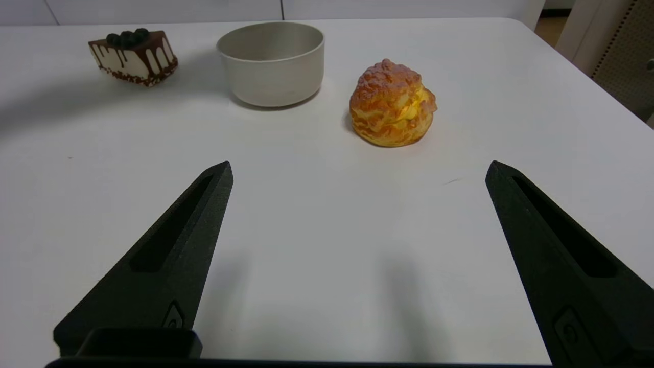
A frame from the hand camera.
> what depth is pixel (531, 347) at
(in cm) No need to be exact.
About 19 centimetres
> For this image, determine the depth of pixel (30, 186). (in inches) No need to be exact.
About 12 inches
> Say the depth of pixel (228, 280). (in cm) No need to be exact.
About 23 centimetres
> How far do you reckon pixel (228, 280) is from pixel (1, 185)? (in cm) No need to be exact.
About 25 centimetres
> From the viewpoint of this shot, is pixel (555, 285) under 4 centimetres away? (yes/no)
No
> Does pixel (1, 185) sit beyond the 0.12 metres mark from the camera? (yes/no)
Yes
